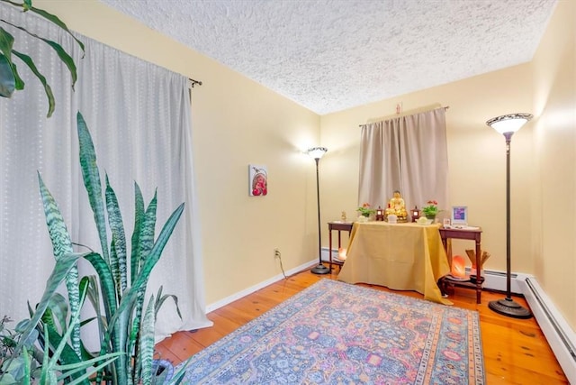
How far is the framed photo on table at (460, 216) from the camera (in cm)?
266.2
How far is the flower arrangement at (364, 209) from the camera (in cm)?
325.2
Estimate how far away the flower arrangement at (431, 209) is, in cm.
278.3
